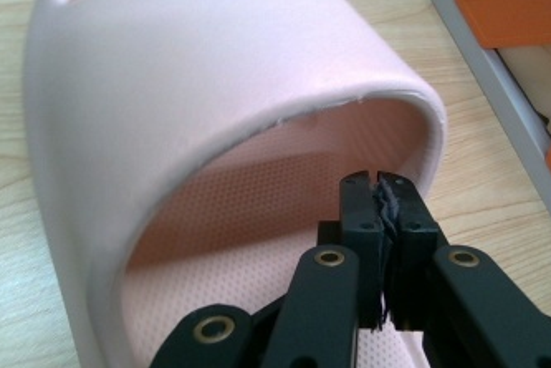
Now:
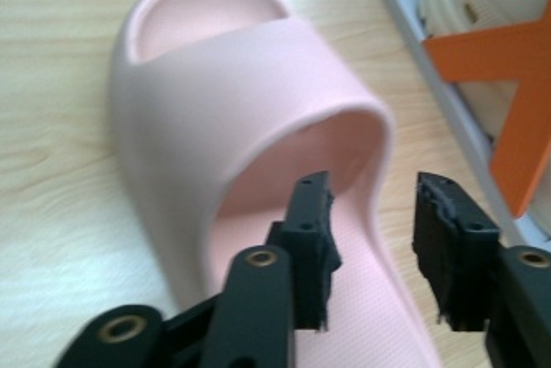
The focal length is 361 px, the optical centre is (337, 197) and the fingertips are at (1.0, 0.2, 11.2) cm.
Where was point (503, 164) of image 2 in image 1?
out of view
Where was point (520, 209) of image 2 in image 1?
out of view
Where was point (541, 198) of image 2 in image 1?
out of view
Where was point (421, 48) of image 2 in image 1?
[452, 4]
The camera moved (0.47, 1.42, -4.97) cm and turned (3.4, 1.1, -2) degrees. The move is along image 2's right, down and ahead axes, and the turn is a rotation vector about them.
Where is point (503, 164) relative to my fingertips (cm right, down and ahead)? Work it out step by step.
Same point in image 1: out of view, so can't triangulate
Estimated depth ≈ 22.9 cm
Right of the camera = (x - centre x) × depth / focal length = (503 - 337) × 22.9 / 361 = 10.5 cm
Down from the camera = (y - centre y) × depth / focal length = (164 - 197) × 22.9 / 361 = -2.1 cm
From the fingertips = (right, down, depth) - fingertips = (10.5, -2.1, 22.9) - (1.0, 0.2, 11.2) = (9.5, -2.3, 11.7) cm
Is that point where the fingertips would close? no
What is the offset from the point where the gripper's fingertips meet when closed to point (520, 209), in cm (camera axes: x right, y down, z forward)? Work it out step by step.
Same point in image 1: out of view, so can't triangulate
Estimated depth ≈ 22.7 cm
Right of the camera = (x - centre x) × depth / focal length = (520 - 337) × 22.7 / 361 = 11.5 cm
Down from the camera = (y - centre y) × depth / focal length = (209 - 197) × 22.7 / 361 = 0.8 cm
From the fingertips = (right, down, depth) - fingertips = (11.5, 0.8, 22.7) - (1.0, 0.2, 11.2) = (10.5, 0.6, 11.5) cm
Is that point where the fingertips would close? no
